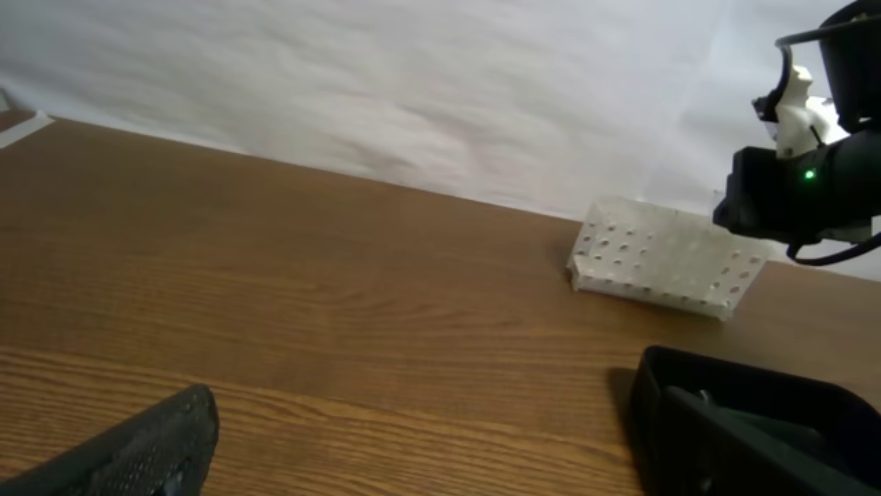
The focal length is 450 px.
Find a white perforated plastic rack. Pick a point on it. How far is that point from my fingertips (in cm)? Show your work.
Where the fingertips would meet: at (432, 414), depth ≈ 9.6 cm
White perforated plastic rack: at (655, 256), depth ≈ 46.2 cm
Forward = object depth - fingertip depth = 46.2 - 9.6 = 36.6 cm
Right of the fingertips ≈ 23.4 cm
Down from the fingertips ≈ -2.8 cm
Total distance = √(forward² + right² + down²) = √(36.6² + 23.4² + (-2.8)²) = 43.5 cm
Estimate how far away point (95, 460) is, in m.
0.066
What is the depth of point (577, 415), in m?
0.334
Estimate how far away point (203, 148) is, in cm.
61.7
